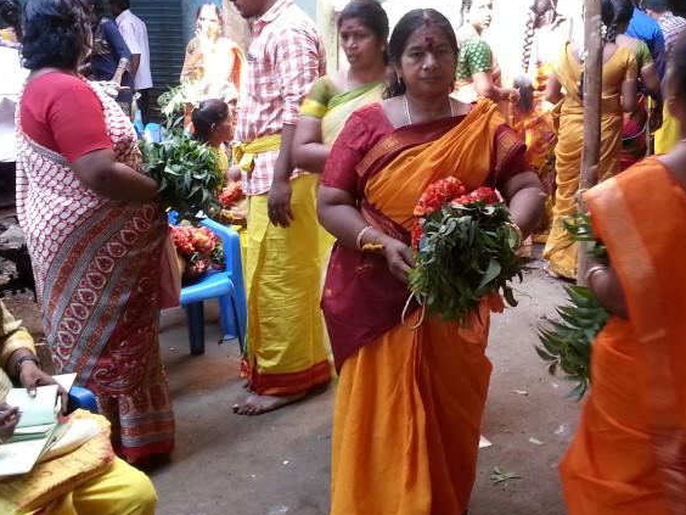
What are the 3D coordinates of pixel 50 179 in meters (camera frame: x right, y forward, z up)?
(-1.17, 3.86, 0.32)

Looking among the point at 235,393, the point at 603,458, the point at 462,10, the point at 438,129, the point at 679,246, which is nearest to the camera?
the point at 679,246

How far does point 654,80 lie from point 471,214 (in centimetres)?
398

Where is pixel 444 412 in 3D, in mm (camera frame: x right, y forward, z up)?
(344, 3223, -519)

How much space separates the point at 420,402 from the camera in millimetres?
3128

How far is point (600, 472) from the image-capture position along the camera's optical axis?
8.80ft

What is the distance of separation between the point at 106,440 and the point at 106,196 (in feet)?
3.90

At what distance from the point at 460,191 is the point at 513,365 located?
2531 mm

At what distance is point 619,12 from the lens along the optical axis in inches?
247

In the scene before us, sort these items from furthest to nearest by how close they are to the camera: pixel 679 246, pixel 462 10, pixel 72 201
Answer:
1. pixel 462 10
2. pixel 72 201
3. pixel 679 246

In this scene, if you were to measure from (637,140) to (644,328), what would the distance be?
464 centimetres

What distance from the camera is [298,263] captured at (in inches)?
189

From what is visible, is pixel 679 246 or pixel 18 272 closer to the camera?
pixel 679 246

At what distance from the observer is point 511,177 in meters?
3.27

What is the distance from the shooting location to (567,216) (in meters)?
6.69

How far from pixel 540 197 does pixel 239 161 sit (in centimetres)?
219

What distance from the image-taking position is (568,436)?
4.45 metres

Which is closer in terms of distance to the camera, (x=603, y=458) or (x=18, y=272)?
(x=603, y=458)

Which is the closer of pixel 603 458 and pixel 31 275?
pixel 603 458

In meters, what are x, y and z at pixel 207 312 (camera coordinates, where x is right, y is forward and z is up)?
(-0.91, 6.52, -0.37)

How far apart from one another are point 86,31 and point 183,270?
6.25 feet

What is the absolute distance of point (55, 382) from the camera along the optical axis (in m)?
3.18

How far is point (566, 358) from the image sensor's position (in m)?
3.17
